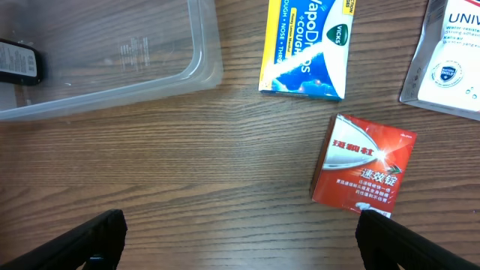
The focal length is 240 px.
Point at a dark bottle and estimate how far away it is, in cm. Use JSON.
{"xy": [20, 59], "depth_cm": 30.2}
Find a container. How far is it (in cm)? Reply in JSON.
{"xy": [130, 52], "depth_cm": 30.4}
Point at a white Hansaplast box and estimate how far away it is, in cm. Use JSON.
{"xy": [442, 82], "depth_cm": 19.8}
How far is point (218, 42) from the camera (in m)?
0.275
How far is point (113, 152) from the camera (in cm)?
31.6
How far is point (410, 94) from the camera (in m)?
0.219
